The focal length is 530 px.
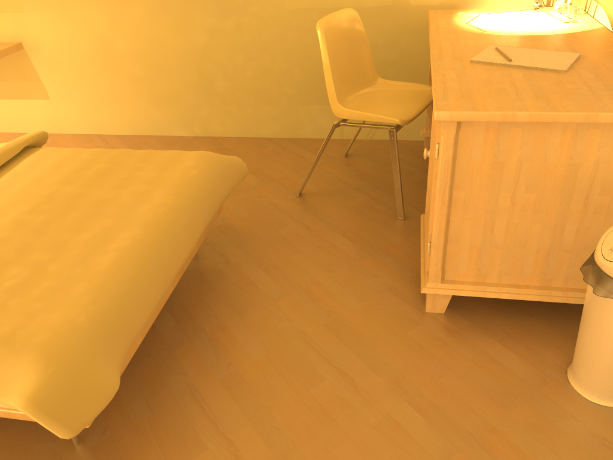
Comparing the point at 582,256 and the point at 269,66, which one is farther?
the point at 269,66

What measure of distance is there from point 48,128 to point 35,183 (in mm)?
1817

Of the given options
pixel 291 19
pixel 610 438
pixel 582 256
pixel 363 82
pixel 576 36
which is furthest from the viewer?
pixel 291 19

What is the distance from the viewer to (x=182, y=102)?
125 inches

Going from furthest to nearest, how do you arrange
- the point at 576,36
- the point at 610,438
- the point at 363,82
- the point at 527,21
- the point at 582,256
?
the point at 363,82, the point at 527,21, the point at 576,36, the point at 582,256, the point at 610,438

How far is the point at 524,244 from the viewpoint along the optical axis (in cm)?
163

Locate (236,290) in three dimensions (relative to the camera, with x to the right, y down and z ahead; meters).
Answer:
(-0.26, 0.22, 1.97)

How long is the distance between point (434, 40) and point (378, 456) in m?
1.51

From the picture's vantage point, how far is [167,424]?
1.48m

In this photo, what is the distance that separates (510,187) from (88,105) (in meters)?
2.70

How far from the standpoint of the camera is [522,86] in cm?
154

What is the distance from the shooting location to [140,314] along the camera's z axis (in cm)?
140

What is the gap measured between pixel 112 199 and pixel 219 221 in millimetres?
720

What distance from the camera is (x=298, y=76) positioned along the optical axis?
9.72 ft

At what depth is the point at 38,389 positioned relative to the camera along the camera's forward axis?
110cm

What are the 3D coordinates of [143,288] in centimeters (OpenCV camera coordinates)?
(-43, 16, 142)

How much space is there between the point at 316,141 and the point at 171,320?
1595mm

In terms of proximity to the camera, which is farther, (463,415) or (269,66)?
(269,66)

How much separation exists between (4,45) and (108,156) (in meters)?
1.67

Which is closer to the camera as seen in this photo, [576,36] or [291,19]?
[576,36]

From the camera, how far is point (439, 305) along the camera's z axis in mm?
1783

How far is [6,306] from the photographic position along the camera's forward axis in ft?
4.20

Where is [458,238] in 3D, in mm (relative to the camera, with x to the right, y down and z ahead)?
(475, 25, 1654)
